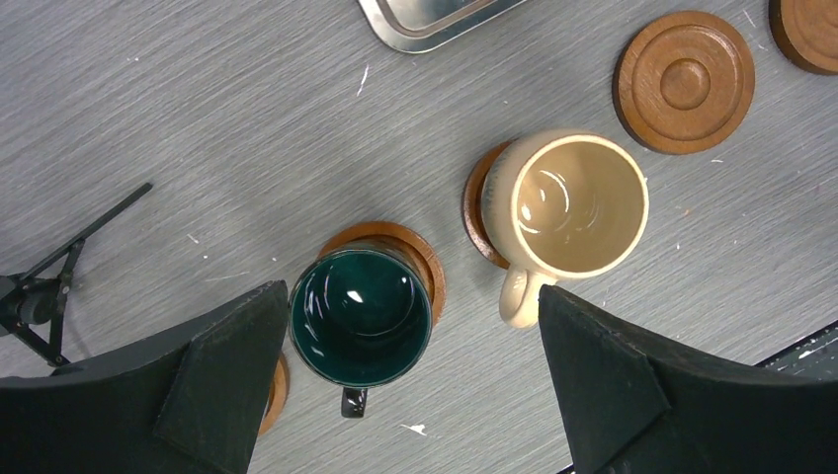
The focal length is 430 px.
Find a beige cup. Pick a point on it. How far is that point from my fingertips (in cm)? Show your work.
Where the fingertips would meet: at (411, 291), depth ≈ 14.9 cm
Beige cup: at (578, 203), depth ≈ 33.0 cm
Forward = object depth − fingertip depth = 33.0 − 14.9 = 18.1 cm
Right of the fingertips ≈ 12.6 cm
Down from the fingertips ≈ -4.6 cm
Total distance = √(forward² + right² + down²) = √(18.1² + 12.6² + (-4.6)²) = 22.5 cm
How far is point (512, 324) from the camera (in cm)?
28.1
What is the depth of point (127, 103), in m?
0.33
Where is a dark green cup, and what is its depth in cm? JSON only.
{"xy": [360, 316], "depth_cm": 34.4}
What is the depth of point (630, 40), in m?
0.34
